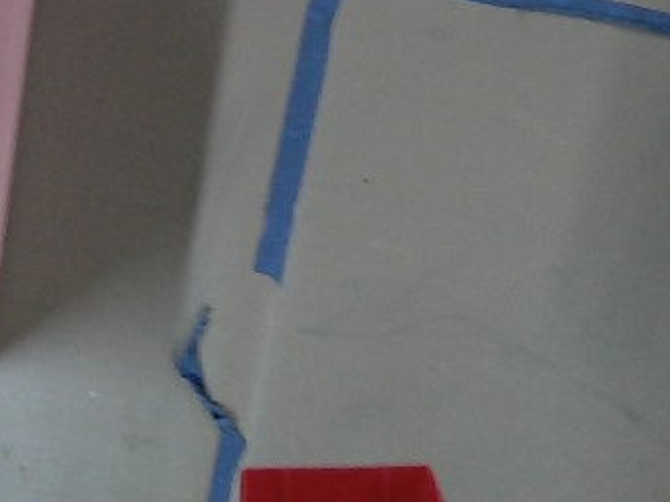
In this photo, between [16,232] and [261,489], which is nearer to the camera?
[261,489]

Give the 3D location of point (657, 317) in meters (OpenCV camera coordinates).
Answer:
(0.106, 0.022, 0.312)

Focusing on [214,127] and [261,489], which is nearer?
[261,489]

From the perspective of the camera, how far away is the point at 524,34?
29.5 centimetres

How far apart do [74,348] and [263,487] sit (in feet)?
0.579

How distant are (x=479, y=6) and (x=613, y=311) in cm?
10.9

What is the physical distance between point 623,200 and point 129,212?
0.527 feet

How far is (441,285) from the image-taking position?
30.8 cm

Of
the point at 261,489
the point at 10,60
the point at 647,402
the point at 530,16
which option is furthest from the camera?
the point at 647,402

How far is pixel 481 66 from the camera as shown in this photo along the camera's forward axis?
0.296m

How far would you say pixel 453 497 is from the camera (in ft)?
1.050

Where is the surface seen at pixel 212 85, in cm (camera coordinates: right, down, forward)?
(-3.9, -5.3, 29.3)

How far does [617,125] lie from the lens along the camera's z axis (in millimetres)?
301

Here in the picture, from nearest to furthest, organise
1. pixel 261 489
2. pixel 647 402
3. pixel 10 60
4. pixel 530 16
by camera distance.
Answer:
pixel 261 489 → pixel 10 60 → pixel 530 16 → pixel 647 402

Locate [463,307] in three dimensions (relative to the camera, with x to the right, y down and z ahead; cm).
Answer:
(4.3, 1.9, 30.9)

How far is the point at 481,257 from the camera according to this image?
306mm

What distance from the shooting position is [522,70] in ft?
0.975

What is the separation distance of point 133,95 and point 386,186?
0.087 meters

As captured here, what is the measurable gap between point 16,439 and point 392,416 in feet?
0.426

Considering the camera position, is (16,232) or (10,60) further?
(16,232)

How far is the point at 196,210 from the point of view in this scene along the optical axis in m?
0.300

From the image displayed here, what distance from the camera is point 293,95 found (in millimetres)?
295

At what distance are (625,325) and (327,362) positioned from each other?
0.328 ft
